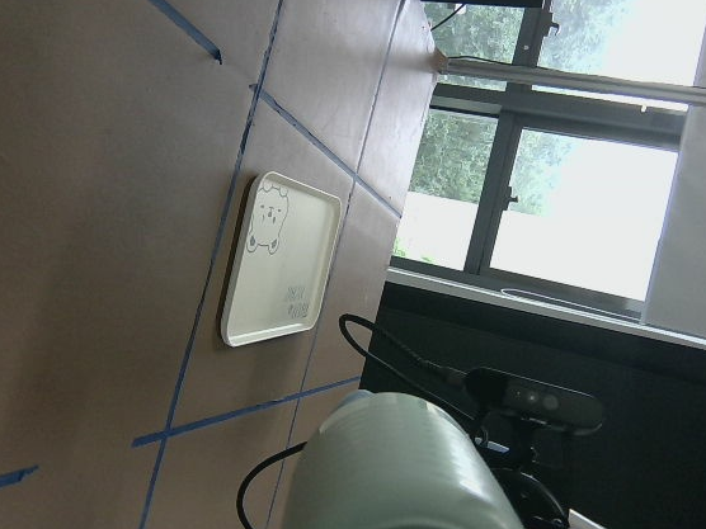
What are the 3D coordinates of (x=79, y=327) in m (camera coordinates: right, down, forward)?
(-0.223, 0.052, 0.485)

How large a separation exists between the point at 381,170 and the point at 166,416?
696 millimetres

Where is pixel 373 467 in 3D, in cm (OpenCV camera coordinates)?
(0.5, 4.5, 13.1)

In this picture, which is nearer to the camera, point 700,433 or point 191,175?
point 191,175

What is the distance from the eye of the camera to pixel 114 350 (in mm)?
532

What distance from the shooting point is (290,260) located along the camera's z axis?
0.852 m

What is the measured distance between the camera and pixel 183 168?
568mm

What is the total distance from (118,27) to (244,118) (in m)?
0.210

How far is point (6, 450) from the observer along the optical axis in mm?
440

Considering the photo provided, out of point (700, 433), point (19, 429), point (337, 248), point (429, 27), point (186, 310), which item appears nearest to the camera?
point (19, 429)

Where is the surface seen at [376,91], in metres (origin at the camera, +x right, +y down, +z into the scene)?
(0.042, -0.308, 1.051)

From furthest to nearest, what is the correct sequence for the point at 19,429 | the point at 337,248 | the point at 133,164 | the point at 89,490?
1. the point at 337,248
2. the point at 89,490
3. the point at 133,164
4. the point at 19,429

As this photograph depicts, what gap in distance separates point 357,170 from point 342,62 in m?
0.220

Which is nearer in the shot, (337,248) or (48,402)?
(48,402)

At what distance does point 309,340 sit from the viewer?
1.006 metres

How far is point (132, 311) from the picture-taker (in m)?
0.543

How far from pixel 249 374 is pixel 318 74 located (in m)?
0.423

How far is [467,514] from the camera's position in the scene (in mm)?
121

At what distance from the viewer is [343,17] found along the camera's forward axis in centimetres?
84.2

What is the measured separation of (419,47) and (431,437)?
1214 millimetres

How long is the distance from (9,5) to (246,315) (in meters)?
0.463

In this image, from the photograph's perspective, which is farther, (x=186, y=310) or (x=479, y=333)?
(x=479, y=333)

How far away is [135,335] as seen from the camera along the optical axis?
1.822ft
